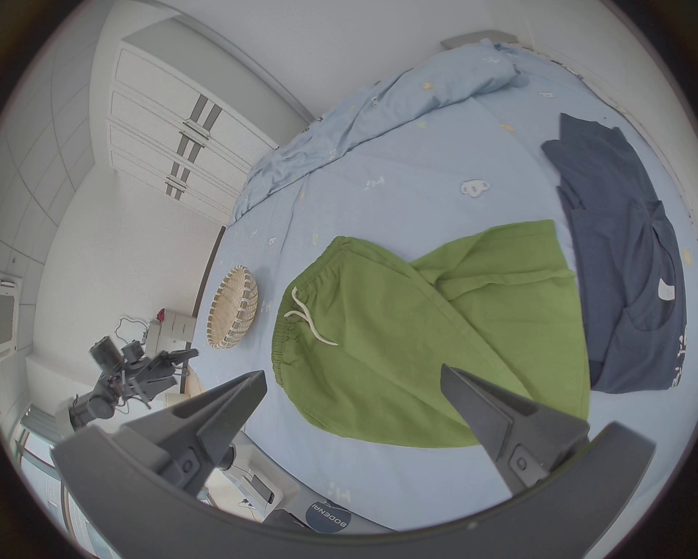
Pick the farther one: the surface at [464, 284] or the surface at [307, 452].

surface at [307, 452]

For this image, determine the depth of the surface at [444, 174]. I need it in centimeters.

30.9

Check whether the distance from the camera to the surface at [303, 352] is below 43 cm. Answer yes or no.

yes

How far is the surface at [185, 325] from where the picture was taken (centimeters)?

231.0

